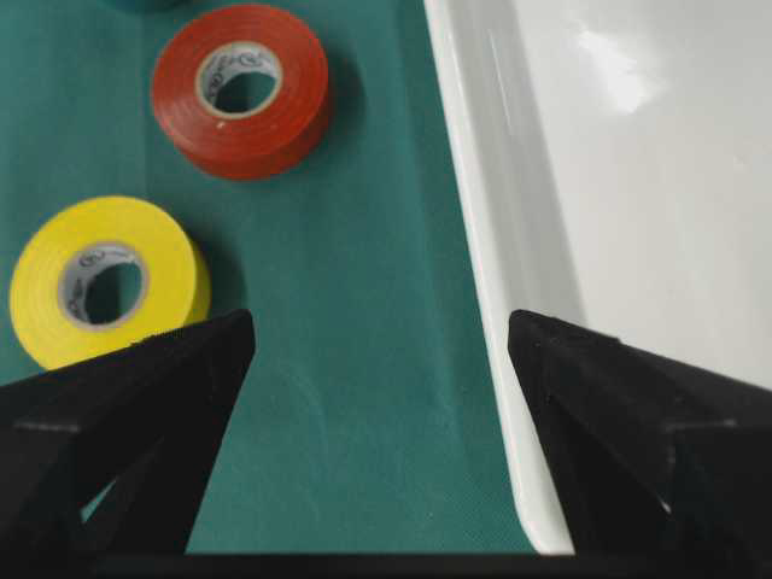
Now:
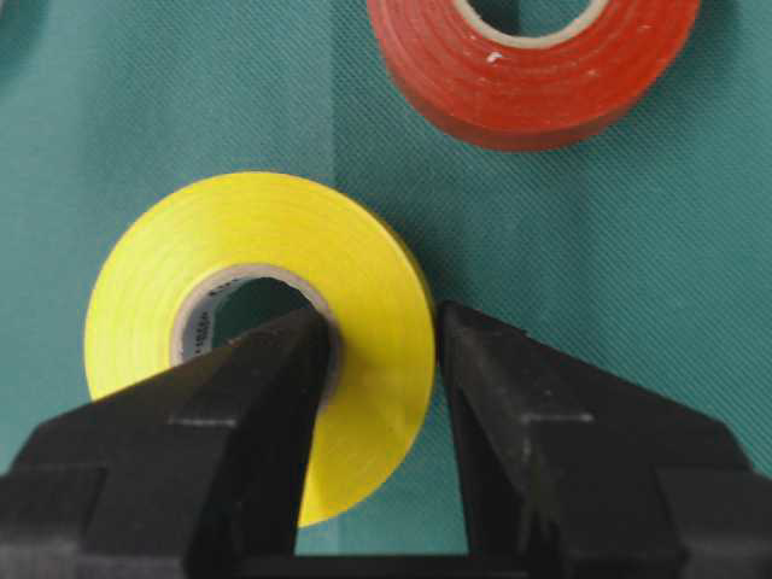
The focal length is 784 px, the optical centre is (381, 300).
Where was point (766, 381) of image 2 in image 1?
[398, 288]
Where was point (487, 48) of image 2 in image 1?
[217, 120]
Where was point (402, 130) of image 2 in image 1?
[185, 176]
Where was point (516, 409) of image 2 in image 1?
on the gripper
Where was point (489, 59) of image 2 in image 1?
[218, 125]
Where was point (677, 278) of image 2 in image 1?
[343, 237]
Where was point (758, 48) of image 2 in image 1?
[377, 112]
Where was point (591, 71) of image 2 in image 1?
[273, 125]
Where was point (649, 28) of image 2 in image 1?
[301, 101]
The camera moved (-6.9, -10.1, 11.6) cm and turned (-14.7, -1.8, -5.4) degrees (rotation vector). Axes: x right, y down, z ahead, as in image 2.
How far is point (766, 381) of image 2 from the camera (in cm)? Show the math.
Match in image 1: (398, 288)
Lens distortion: small
With the camera's turn undone = (398, 288) rotated by (14.7, 1.8, 5.4) degrees = (435, 85)
Disparity in x = 435 - 766 = -331 px
Pixels from centre = 435 - 381 = 54 px
Depth = (focal length * move right - pixels from centre * move ahead) / disparity = (784 * (-6.9) - 54 * 11.6) / (-331) = (-5409.6 - 626.4) / (-331) = -6036 / (-331) = 18.2 cm
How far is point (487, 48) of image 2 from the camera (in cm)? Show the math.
Match in image 1: (217, 120)
Lens distortion: small
With the camera's turn undone = (217, 120) rotated by (14.7, 1.8, 5.4) degrees = (257, -124)
Disparity in x = 257 - 487 = -230 px
Pixels from centre = 257 - 381 = -124 px
Depth = (focal length * move right - pixels from centre * move ahead) / disparity = (784 * (-6.9) - (-124) * 11.6) / (-230) = (-5409.6 - (-1438.4)) / (-230) = -3971.2 / (-230) = 17.3 cm
